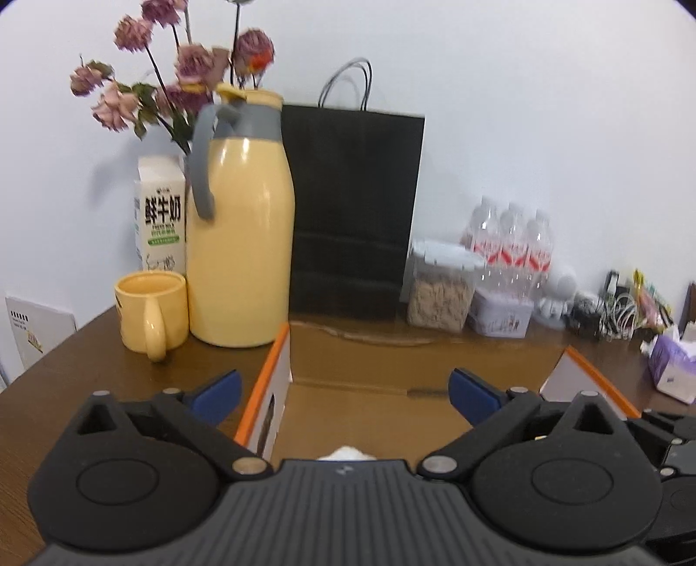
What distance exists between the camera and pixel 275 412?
25.3 cm

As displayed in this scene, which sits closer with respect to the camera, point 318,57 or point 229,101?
point 229,101

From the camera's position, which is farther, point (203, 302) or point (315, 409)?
point (203, 302)

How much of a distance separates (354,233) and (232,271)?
0.205m

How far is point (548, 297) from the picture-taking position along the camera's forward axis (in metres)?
0.598

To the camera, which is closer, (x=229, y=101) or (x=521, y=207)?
(x=229, y=101)

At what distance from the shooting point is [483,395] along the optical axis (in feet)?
0.355

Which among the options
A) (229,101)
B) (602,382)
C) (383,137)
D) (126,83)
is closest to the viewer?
(602,382)

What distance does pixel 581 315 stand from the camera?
22.73 inches

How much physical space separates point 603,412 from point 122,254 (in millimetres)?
803

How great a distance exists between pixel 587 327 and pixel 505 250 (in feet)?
0.902

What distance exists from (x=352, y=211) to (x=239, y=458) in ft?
1.468

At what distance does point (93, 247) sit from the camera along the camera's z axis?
1.975ft

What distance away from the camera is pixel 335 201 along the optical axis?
477 mm

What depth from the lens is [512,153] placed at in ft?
1.775

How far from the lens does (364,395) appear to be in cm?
32.7

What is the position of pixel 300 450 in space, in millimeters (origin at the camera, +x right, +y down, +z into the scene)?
(-38, 131, 244)

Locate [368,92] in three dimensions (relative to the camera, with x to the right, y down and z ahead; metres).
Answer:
(0.038, -0.344, 0.486)

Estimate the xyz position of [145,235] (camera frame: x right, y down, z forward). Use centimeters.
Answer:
(-29.5, -8.2, 40.7)

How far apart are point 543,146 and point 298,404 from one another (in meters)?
0.651

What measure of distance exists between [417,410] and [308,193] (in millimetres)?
342

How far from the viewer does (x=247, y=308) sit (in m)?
0.377

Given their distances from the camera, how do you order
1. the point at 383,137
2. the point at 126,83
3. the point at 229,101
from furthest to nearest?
the point at 126,83 → the point at 383,137 → the point at 229,101
